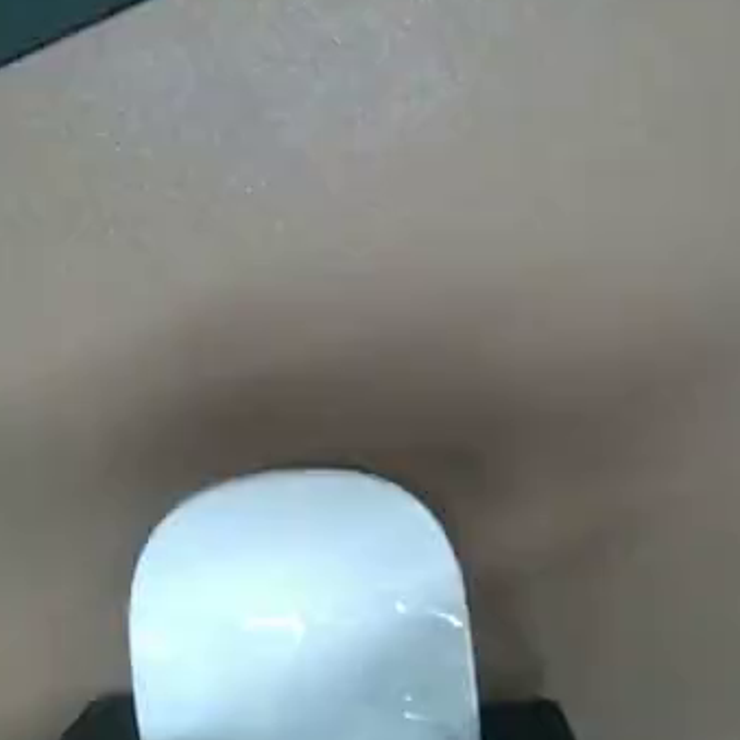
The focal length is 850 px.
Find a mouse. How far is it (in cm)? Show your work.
Position in the image: (300, 636)
Endpoints: (140, 735), (476, 719)
Span in pixels = sqrt((476 - 140)^2 + (735 - 719)^2) = 336 px
Physical span: about 5.3 cm
Distance from the camera = focal length * physical span / span in pixels = 850 * 5.3 / 336 = 13.4 cm
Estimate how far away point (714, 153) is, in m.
0.138
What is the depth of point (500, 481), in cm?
15.2
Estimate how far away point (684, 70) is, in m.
0.135
